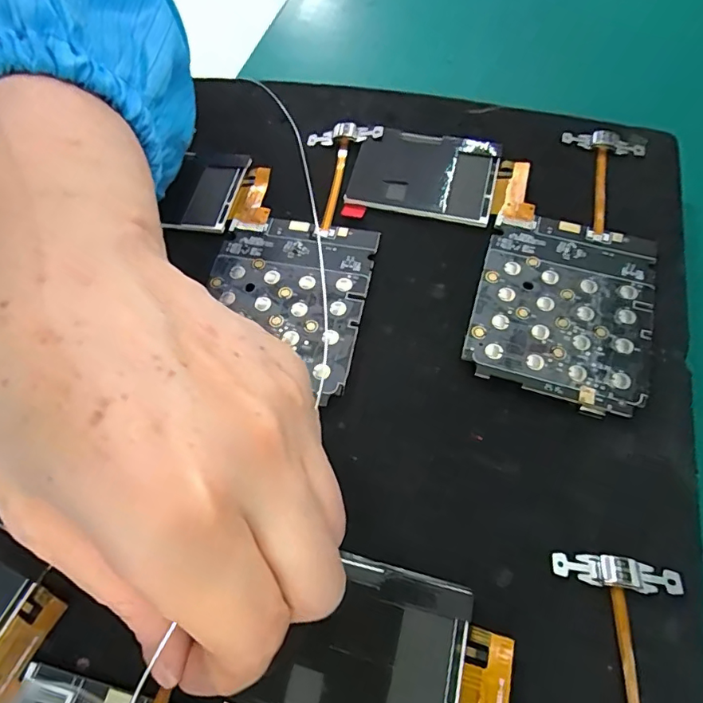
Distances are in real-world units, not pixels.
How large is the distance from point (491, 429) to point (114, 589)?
11.9 cm

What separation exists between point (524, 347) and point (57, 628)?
169mm

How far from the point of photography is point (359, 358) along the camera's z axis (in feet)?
0.583

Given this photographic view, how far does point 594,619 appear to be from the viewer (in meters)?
0.139

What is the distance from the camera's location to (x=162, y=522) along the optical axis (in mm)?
90

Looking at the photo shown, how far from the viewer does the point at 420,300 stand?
7.52 inches

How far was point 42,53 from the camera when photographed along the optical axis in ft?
0.447

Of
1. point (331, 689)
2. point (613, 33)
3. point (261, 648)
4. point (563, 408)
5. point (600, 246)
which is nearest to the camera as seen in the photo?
point (261, 648)

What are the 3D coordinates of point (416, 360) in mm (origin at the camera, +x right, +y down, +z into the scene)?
(24, 3, 179)

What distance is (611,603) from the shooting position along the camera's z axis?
0.458ft

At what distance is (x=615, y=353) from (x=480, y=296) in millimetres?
50

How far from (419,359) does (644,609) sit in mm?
99

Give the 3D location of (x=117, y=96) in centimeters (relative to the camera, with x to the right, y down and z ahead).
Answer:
(-7.2, -7.8, 15.2)

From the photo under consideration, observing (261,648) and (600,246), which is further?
(600,246)

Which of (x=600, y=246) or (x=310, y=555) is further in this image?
(x=600, y=246)

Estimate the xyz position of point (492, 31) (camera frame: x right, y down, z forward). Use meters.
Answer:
(0.160, -0.361, 0.559)

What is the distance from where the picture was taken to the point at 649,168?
0.222 meters

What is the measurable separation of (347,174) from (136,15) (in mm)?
94

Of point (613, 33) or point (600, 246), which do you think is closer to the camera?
point (600, 246)

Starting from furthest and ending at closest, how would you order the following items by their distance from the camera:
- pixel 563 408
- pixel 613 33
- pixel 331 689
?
pixel 613 33 > pixel 563 408 > pixel 331 689

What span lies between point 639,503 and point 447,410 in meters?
0.065

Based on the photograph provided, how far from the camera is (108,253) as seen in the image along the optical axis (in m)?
0.119

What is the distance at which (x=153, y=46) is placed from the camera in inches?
6.80
